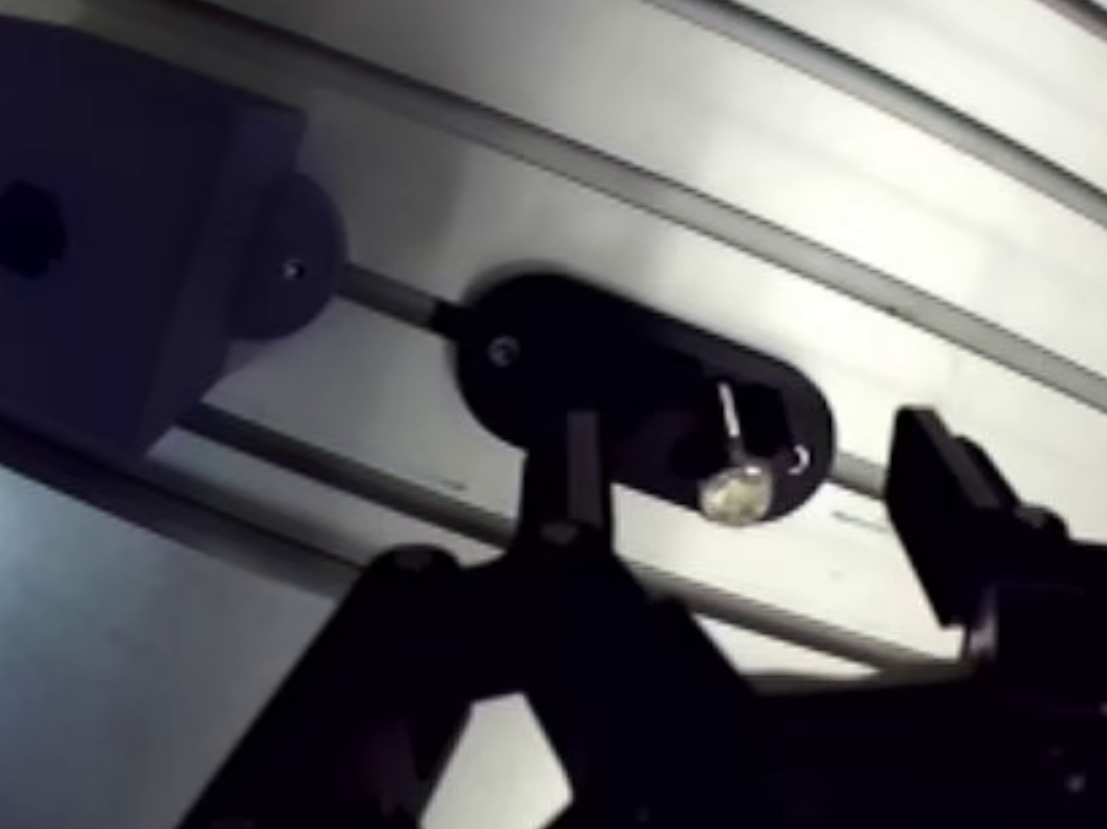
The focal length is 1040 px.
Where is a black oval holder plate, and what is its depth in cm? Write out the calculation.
Location: (568, 349)
Edge pixels: (456, 328), (826, 471)
Apparent size = sqrt((826 - 456)^2 + (471 - 328)^2) = 397 px
Physical size ≈ 10.4 cm
Depth = focal length * physical size / apparent size = 1040 * 10.4 / 397 = 27.2 cm
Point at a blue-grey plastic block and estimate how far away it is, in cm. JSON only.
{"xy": [109, 238], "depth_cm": 18.8}
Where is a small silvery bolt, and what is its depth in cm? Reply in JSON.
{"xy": [738, 487], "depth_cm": 22.7}
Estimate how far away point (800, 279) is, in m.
0.270
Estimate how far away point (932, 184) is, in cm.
26.8
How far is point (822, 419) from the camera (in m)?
0.268
